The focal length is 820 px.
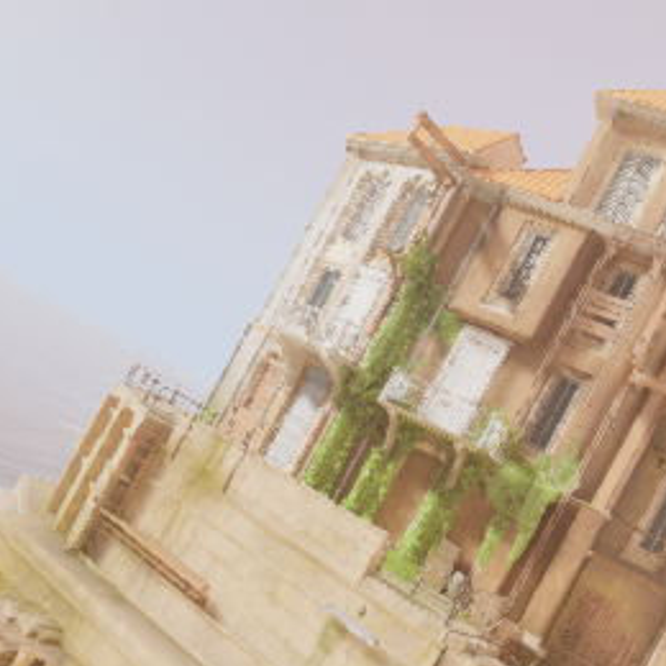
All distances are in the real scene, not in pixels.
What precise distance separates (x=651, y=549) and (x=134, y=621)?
1586 centimetres

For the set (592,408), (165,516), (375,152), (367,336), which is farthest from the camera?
(375,152)

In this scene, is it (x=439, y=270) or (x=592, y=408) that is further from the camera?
(x=439, y=270)

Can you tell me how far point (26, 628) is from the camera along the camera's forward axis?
2131cm

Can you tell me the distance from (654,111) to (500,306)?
770cm

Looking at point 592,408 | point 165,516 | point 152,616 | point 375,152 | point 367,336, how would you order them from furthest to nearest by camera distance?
1. point 375,152
2. point 367,336
3. point 592,408
4. point 165,516
5. point 152,616

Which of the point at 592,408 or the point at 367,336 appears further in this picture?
the point at 367,336

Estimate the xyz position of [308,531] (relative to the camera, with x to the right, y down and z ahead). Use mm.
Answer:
(-765, 5490, 22348)

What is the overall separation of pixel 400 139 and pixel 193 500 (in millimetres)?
16087

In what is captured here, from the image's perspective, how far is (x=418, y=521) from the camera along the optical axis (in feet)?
86.5

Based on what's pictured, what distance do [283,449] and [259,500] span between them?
6132 mm

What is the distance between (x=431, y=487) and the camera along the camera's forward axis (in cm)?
2678

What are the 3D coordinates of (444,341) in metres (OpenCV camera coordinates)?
(3.56, 0.38, 28.35)

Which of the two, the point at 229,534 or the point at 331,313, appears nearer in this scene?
the point at 229,534

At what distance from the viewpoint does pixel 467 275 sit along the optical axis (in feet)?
94.0

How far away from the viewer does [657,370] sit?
85.5ft

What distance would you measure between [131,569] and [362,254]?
14.1m

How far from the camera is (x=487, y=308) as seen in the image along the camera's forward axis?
27.7 m

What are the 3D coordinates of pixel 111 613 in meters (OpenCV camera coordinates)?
(-6.19, 7.82, 21.80)

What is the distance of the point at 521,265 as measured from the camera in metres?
27.9

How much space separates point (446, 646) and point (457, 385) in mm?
9865

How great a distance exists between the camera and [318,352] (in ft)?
94.4

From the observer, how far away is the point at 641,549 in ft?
86.7
